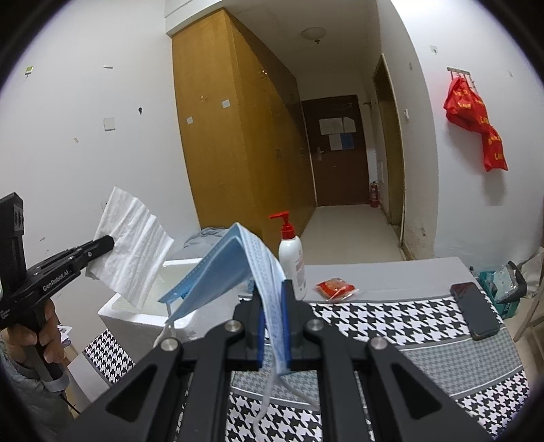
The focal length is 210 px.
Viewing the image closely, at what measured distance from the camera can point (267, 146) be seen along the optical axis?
5.861ft

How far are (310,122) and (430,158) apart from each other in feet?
9.36

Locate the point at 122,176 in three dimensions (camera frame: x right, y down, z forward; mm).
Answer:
(-962, -351, 1047)

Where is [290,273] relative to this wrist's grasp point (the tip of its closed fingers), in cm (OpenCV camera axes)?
(3.5, 4.7, 27.9)

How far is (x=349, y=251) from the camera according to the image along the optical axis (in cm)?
213.8

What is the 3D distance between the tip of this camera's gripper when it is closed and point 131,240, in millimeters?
202

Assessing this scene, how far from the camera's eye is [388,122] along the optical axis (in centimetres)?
204.8

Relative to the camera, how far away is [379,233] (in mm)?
2386

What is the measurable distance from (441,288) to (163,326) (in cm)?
53.5

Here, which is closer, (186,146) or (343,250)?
(186,146)

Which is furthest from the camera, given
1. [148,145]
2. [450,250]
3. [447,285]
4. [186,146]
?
[186,146]

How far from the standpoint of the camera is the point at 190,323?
201 mm

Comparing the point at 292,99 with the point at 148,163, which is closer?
the point at 148,163

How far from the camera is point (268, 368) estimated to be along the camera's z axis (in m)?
0.29

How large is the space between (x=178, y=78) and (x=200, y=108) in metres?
0.43

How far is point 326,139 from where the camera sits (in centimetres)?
342.5

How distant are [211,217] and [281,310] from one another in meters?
1.72

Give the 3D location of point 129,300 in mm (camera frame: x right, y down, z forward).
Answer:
(-177, 85, 203)

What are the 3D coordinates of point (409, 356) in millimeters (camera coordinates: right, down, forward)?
(222, 202, 236)

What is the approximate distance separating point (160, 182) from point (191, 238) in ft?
1.81

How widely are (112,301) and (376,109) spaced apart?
10.706 feet

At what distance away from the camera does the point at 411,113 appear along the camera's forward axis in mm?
1136

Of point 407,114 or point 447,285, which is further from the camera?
point 407,114

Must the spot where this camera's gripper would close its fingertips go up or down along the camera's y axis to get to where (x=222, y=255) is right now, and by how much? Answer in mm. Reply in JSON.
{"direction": "up", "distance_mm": 21}

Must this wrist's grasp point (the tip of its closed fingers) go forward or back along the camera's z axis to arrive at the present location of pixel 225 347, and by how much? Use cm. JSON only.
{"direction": "back", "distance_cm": 6.4}

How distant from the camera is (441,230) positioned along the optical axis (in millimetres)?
1023

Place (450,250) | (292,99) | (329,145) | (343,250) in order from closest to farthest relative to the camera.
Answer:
(450,250) → (343,250) → (292,99) → (329,145)
